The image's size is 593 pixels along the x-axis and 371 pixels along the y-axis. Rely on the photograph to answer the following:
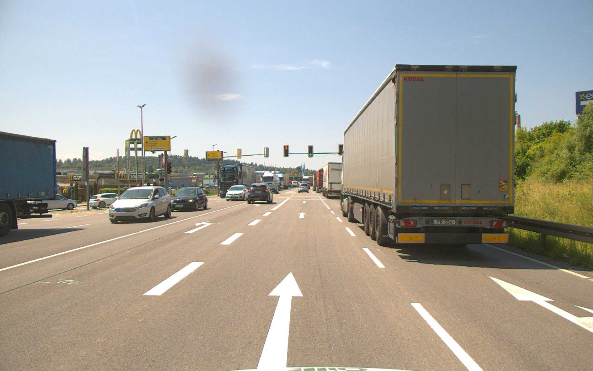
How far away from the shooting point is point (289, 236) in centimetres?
1506

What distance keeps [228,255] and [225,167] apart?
51.5 meters

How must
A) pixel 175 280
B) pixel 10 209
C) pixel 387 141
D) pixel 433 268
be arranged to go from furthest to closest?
pixel 10 209 → pixel 387 141 → pixel 433 268 → pixel 175 280

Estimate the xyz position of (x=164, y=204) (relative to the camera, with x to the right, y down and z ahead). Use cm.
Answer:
(-630, 95, 2300)

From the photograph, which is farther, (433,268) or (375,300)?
(433,268)

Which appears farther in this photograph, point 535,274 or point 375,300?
point 535,274

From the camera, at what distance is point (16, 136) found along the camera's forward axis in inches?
642

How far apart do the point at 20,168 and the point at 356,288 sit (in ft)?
44.7

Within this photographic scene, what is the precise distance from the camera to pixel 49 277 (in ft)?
26.2

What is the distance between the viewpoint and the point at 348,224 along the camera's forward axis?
19.6 meters

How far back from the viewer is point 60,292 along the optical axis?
703cm

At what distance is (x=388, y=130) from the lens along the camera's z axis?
1182 cm

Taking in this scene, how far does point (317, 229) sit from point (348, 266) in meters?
8.10

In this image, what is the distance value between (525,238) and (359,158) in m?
6.46

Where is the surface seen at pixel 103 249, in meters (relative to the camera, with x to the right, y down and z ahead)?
(-4.60, 1.48, 11.56)

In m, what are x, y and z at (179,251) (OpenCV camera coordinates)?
(-2.77, 1.49, 11.37)

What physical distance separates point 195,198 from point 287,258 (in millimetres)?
20838

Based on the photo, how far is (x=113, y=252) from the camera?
36.3ft

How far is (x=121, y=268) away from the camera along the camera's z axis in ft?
29.3

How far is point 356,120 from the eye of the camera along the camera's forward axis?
19.0 m

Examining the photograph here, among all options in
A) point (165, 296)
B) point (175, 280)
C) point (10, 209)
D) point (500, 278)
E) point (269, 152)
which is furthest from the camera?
point (269, 152)

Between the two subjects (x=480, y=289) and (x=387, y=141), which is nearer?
(x=480, y=289)

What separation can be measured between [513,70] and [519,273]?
12.8ft
